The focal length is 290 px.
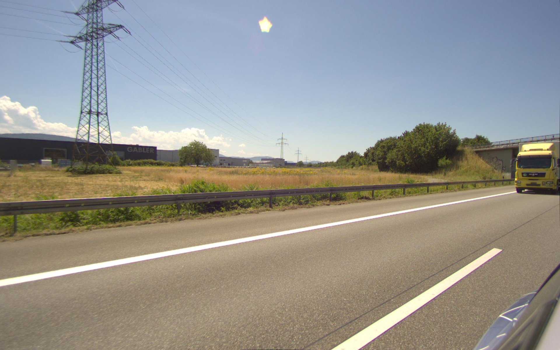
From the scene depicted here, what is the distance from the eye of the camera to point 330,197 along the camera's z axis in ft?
55.9

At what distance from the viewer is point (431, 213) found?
10202mm

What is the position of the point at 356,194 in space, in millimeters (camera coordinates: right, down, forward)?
(5434, 1452, 19539)

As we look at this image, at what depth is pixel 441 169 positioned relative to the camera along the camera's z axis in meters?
62.3

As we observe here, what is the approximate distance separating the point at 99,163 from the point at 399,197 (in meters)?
53.2

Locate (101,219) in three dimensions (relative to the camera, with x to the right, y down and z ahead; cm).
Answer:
(-572, 150, 946)

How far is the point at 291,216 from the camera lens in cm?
960

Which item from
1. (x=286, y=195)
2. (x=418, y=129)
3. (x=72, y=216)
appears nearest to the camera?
(x=72, y=216)

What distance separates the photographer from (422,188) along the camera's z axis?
22244 mm

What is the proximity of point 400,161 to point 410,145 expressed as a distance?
13.2 feet

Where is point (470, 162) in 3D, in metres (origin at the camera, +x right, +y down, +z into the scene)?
(41.28, -1.99, 61.53)

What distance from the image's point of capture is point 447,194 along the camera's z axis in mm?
19372

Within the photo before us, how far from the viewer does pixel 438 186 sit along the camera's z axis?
27.8 metres

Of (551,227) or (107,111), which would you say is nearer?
(551,227)

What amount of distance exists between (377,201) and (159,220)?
10.3 metres

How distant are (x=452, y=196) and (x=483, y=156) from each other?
5594cm

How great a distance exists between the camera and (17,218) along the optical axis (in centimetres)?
860

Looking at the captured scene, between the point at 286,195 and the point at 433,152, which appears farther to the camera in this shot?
the point at 433,152

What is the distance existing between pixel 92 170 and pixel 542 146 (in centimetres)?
5854

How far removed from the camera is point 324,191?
14.1 m

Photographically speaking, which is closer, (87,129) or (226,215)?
(226,215)

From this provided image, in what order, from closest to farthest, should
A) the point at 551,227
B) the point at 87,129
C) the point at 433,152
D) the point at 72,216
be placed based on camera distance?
1. the point at 551,227
2. the point at 72,216
3. the point at 87,129
4. the point at 433,152

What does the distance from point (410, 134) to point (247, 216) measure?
78447mm
